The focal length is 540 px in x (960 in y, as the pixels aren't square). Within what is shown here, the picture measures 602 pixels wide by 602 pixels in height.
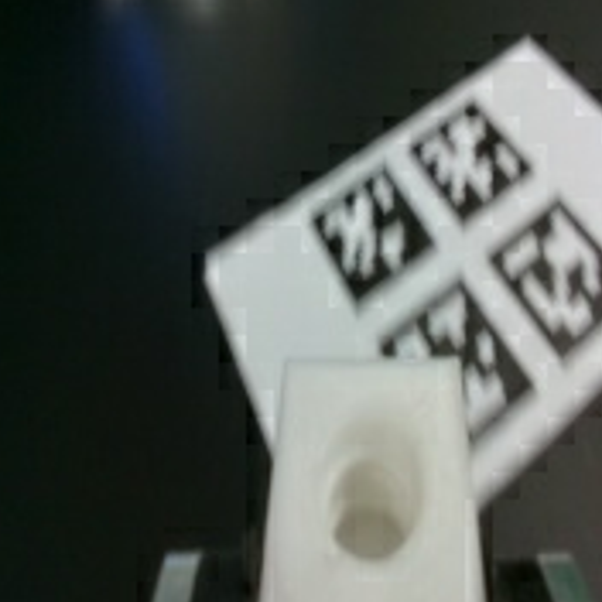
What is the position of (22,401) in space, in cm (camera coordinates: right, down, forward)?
(-11.8, 2.4, 23.9)

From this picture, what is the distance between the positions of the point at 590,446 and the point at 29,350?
0.782ft

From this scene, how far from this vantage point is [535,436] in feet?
0.67

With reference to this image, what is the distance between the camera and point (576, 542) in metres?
0.19

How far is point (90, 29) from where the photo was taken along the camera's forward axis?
37.8cm

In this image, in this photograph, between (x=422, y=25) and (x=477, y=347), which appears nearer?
(x=477, y=347)

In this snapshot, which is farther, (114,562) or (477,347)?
(477,347)

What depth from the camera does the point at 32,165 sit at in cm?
31.4

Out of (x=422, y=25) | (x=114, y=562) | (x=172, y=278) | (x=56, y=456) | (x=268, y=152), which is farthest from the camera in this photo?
(x=422, y=25)

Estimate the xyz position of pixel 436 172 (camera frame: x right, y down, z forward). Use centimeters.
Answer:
(7.1, -3.8, 27.8)

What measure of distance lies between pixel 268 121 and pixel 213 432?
0.419 ft

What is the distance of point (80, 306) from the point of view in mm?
261

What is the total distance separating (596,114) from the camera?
11.33 inches

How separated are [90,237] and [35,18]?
0.16m

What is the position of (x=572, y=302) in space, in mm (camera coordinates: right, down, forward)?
(120, 0, 232)

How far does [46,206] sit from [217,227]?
9.5 centimetres

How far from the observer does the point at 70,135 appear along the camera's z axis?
0.32 meters

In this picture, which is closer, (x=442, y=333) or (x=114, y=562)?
(x=114, y=562)

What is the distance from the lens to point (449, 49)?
1.076ft

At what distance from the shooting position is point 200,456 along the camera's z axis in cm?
21.7

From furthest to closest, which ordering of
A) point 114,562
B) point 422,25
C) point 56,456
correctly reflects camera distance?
point 422,25 → point 56,456 → point 114,562

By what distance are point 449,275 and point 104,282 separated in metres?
0.16

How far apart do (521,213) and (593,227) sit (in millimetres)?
33
